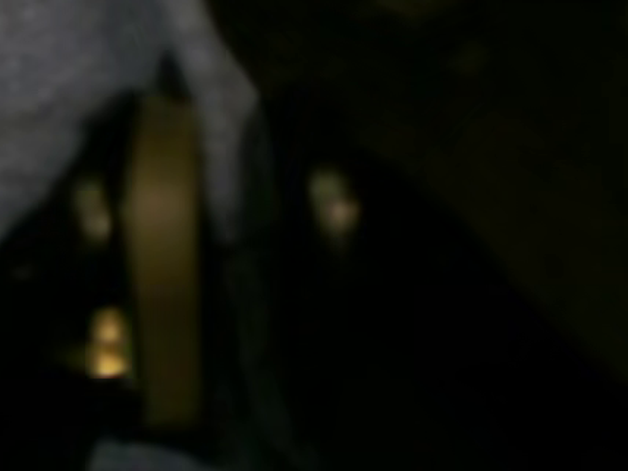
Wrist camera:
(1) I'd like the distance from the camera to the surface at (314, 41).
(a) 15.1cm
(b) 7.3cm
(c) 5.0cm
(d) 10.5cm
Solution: d
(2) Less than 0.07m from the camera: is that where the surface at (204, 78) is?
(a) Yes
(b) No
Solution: b
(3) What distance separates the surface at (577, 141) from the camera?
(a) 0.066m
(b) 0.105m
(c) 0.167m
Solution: b
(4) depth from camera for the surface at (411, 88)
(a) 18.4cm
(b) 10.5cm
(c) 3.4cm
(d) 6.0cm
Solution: b
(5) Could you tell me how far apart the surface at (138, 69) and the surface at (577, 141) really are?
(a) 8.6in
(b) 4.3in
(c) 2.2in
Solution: c
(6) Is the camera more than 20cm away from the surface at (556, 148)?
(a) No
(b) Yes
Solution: a
